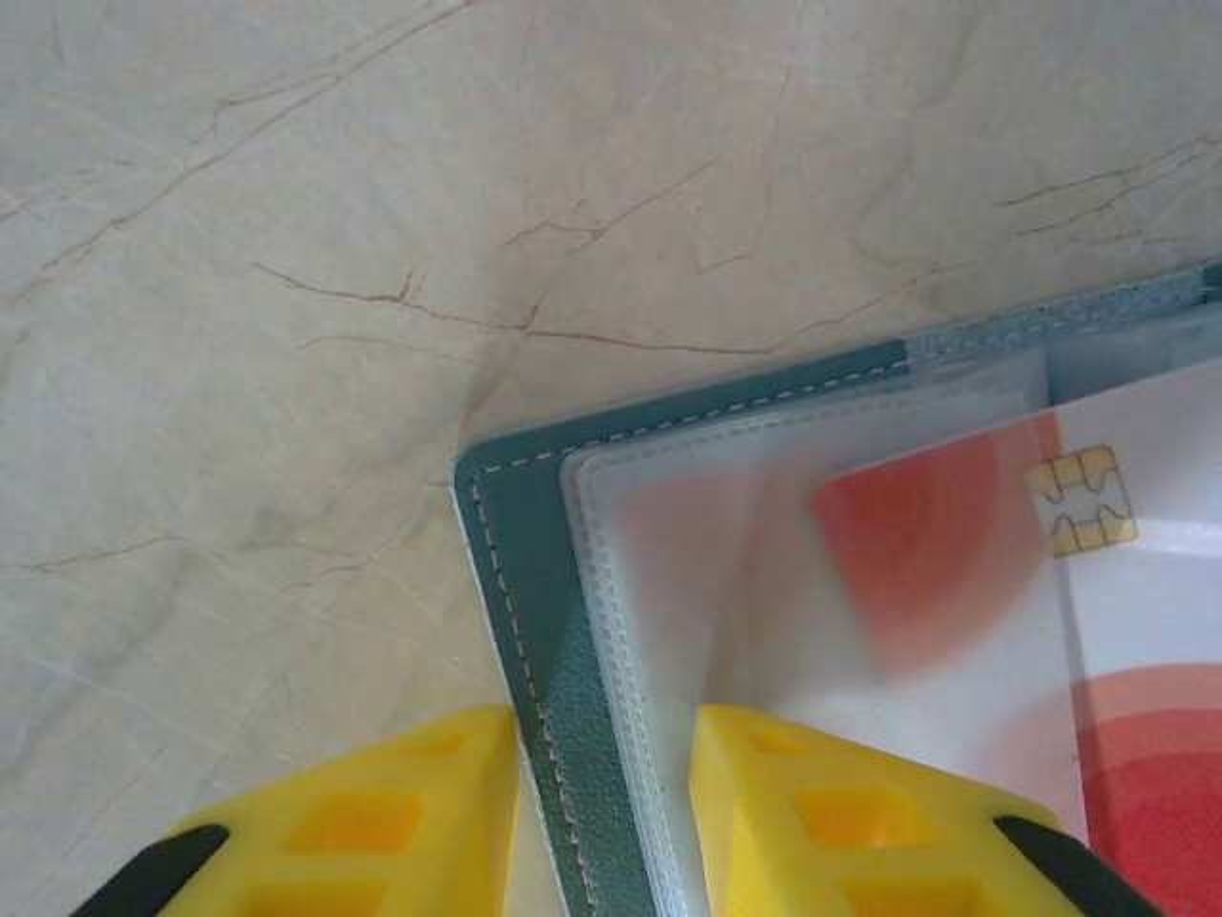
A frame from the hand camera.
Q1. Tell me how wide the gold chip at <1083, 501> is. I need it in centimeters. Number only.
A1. 1.0

